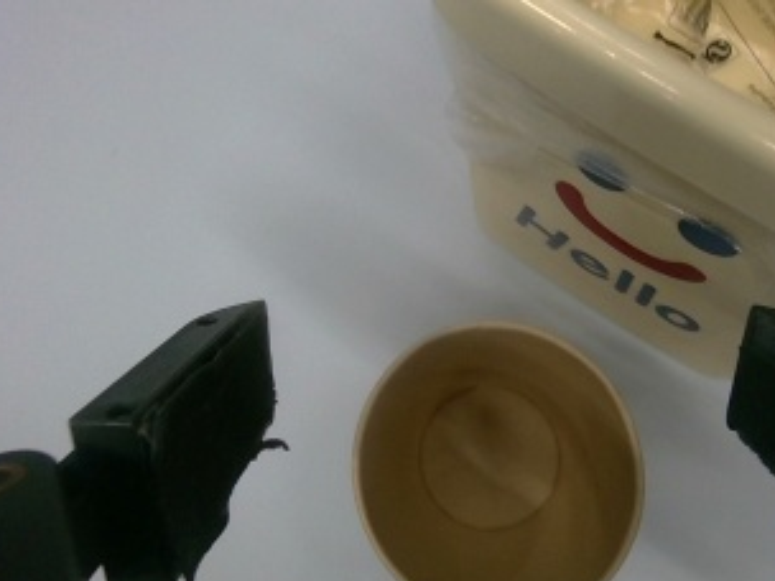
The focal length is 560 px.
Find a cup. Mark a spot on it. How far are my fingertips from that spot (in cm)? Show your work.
Where the fingertips would meet: pixel (489, 337), depth ≈ 11.2 cm
Cup: pixel (500, 477), depth ≈ 21.3 cm
Ahead = object depth − fingertip depth = 21.3 − 11.2 = 10.1 cm
Right of the fingertips ≈ 1.3 cm
Down from the fingertips ≈ 6.0 cm
Total distance = √(ahead² + right² + down²) = √(10.1² + 1.3² + 6.0²) = 11.8 cm
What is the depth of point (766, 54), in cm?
23.2
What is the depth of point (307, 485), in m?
0.218
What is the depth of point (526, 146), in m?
0.138
